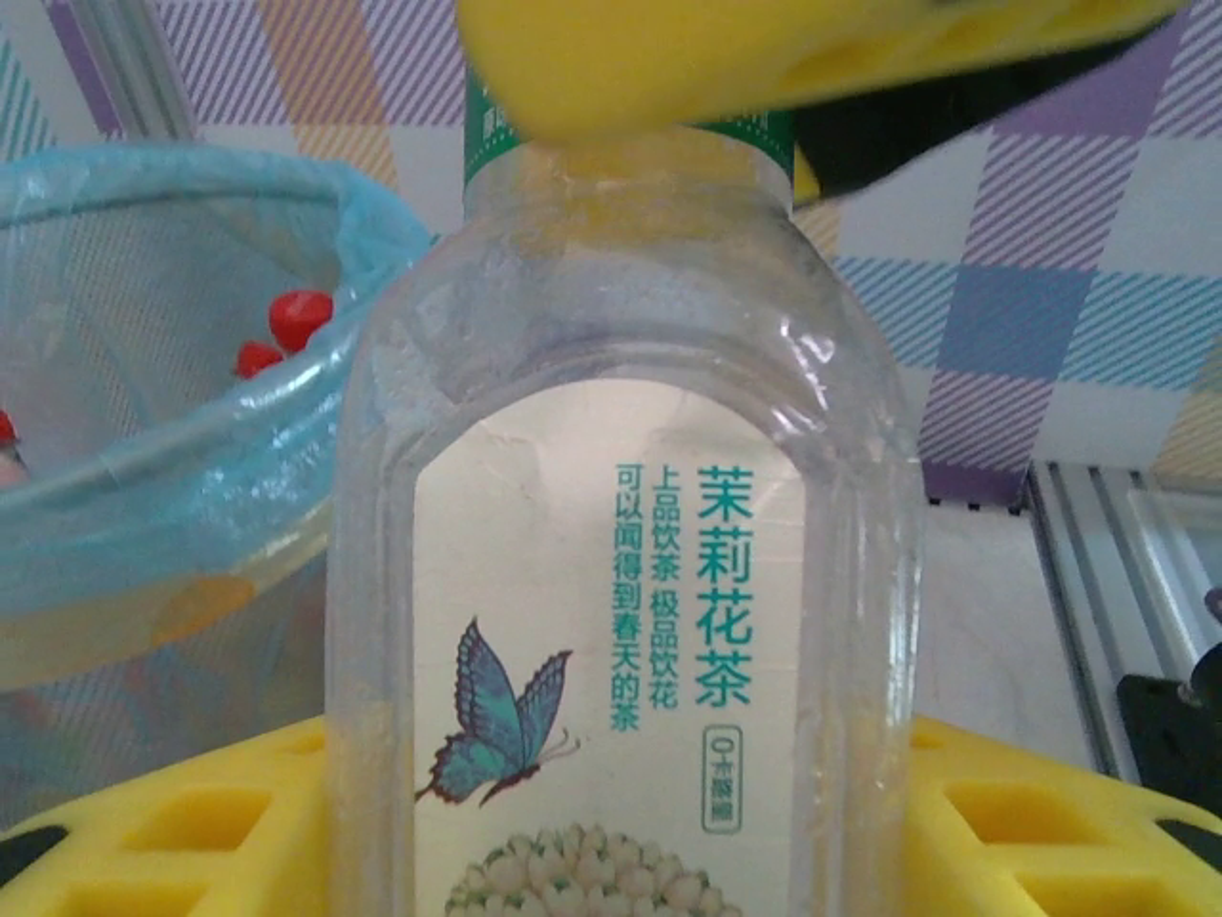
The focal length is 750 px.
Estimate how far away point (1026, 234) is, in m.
0.510
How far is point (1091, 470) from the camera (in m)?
0.595
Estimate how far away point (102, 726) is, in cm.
24.4
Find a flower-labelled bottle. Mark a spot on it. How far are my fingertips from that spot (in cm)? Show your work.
Where the fingertips would meet: pixel (606, 744), depth ≈ 9.3 cm
Flower-labelled bottle: pixel (621, 602), depth ≈ 5.8 cm
Ahead = object depth - fingertip depth = 5.8 - 9.3 = -3.5 cm
Right of the fingertips ≈ 0.1 cm
Down from the fingertips ≈ -2.4 cm
Total distance = √(ahead² + right² + down²) = √((-3.5)² + 0.1² + (-2.4)²) = 4.2 cm
